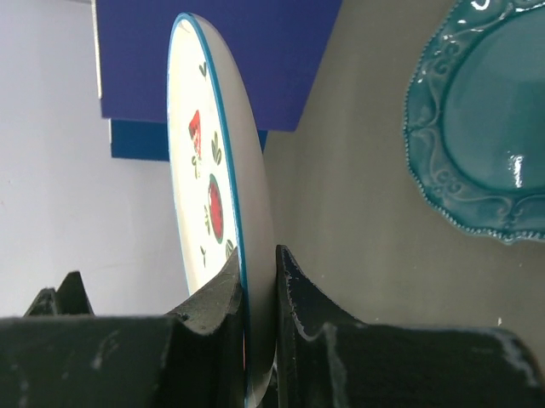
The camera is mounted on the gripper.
Estimate depth: the white plate @ (214,195). Report lengths in cm.
=> Approx. 20 cm.
What is the depth value of the spot at (81,200) (cm)?
=> Approx. 74 cm.
Give an estimate of the distance between the white plate @ (214,195) and the spot at (81,200). Report lengths in cm.
=> Approx. 66 cm.
Which is the closer of the two, the teal plate @ (485,127) or the spot at (351,20)?
=> The teal plate @ (485,127).
In the actual world, the teal plate @ (485,127) is how far from the spot at (180,42) (cm)?
=> Approx. 25 cm.
Checking: how far is the spot at (46,258) from my camera right now (cm)?
=> Approx. 74 cm.
Give the 3D distance separating the spot at (351,20) and the spot at (235,382). Report lengths in cm.
=> Approx. 49 cm.
What depth would a depth sensor at the camera report for the spot at (215,192) (cm)?
=> Approx. 20 cm.
